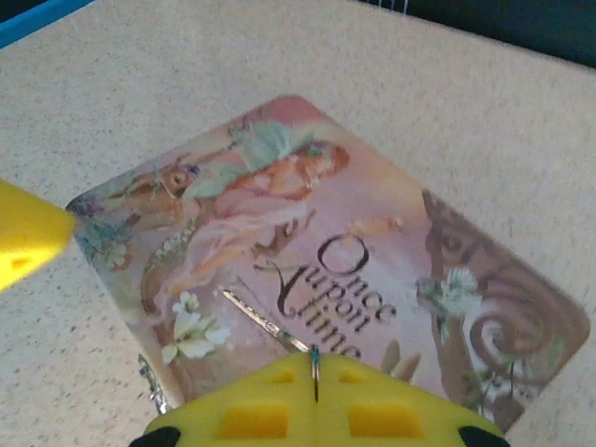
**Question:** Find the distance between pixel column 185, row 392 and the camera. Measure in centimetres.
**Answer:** About 20.2 cm

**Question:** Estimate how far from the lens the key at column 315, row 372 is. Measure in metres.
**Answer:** About 0.082 m

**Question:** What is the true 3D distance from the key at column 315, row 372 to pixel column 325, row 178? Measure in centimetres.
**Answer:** About 20.3 cm

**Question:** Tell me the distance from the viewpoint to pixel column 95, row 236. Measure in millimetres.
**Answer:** About 256 mm

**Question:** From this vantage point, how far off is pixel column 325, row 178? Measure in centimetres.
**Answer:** About 27.6 cm

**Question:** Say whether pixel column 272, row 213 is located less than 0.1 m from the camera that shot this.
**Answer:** No

